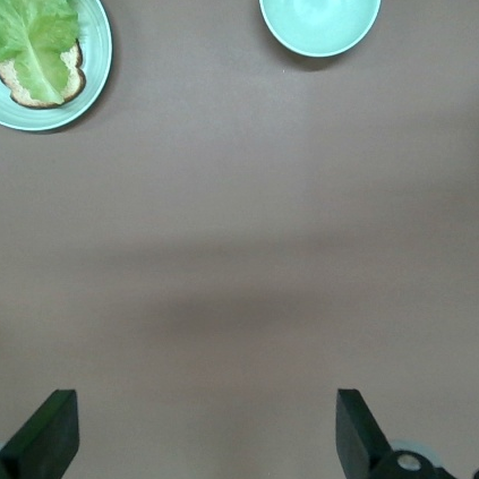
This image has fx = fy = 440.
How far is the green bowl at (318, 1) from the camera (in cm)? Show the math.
True size ~ 13.2 cm
Edges: (261, 6), (378, 6)
Apparent size = 378 - 261 = 117 px
Distance from the camera = focal length * true size / apparent size = 440 * 13.2 / 117 = 49.6 cm
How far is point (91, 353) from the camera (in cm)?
60.5
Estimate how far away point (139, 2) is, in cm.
52.7
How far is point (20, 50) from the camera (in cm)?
50.4
